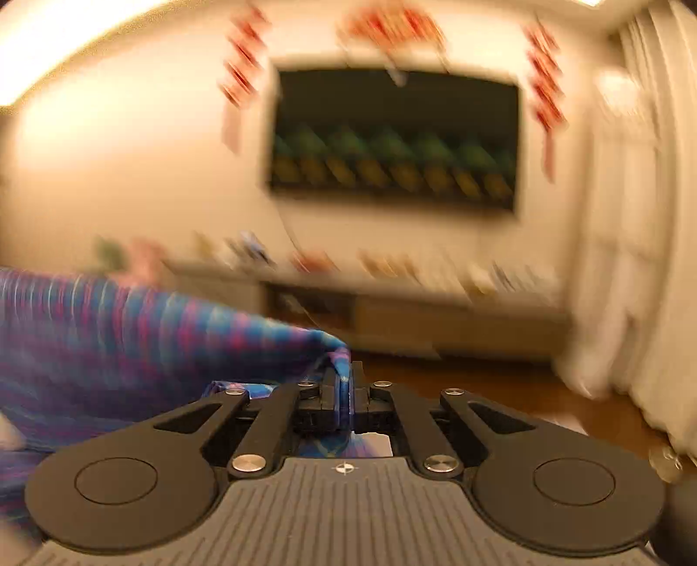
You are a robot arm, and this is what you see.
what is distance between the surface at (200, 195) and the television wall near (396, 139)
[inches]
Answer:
51.6 inches
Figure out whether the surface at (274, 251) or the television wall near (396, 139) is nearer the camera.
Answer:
the television wall near (396, 139)
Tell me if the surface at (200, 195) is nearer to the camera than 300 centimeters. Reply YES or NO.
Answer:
YES
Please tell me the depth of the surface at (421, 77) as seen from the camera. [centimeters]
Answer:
145.5 centimeters
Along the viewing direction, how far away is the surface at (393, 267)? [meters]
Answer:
1.900 meters
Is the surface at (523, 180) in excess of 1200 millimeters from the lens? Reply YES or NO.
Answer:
YES
